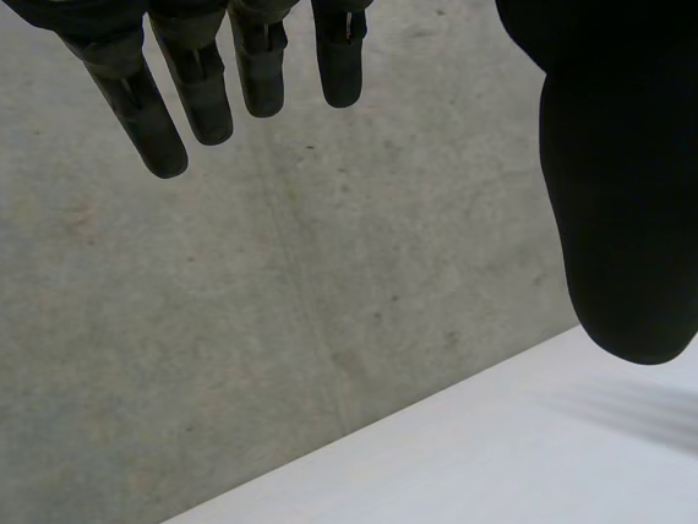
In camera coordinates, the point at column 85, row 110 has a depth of 61.7 cm.
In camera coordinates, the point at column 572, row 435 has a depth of 50.7 cm.
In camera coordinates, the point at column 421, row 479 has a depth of 51.5 cm.
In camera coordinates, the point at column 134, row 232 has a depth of 63.0 cm.
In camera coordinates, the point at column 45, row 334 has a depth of 58.9 cm.
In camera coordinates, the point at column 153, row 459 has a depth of 62.2 cm.
